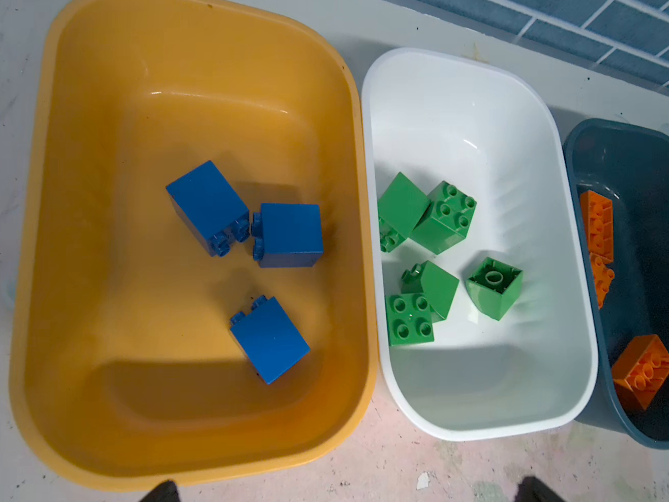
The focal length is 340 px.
Could a small rightward step, from the camera's view, help line the gripper up with the green block located at (496,279)? Return JSON. Answer: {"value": "yes"}
If the green block located at (496,279) were removed, would the number of items to the left of the gripper, from the camera's view, go down? Return JSON. Answer: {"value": "no"}
In a 1x2 grid whose cells are indexed by decreasing x, which cell contains the yellow plastic tub located at (181,80), column 1 or column 0? Return JSON. Answer: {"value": "column 1"}
Laying a cloth over one half of the frame, left or right, which half leaves the part of the yellow plastic tub located at (181,80) covered? Return JSON. Answer: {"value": "left"}
